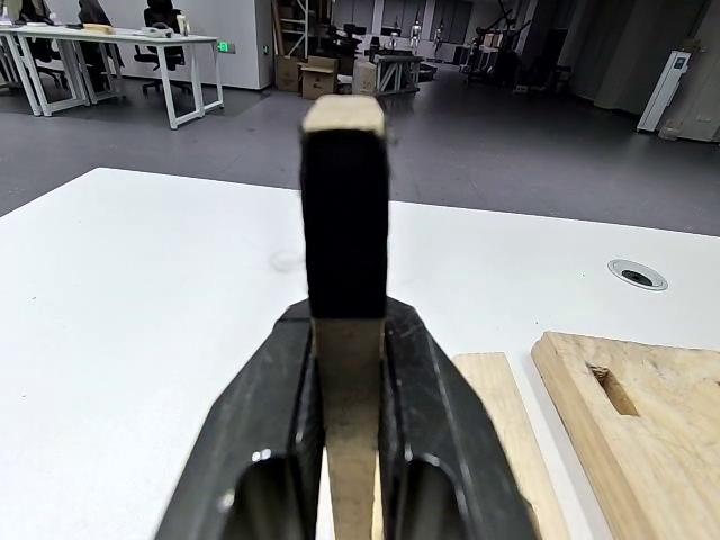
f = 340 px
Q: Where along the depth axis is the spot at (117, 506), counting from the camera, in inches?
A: 6.6 in
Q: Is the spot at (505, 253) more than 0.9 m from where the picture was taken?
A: no
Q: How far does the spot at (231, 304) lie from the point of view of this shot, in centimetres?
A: 29.3 cm
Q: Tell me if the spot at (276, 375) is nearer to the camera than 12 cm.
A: yes
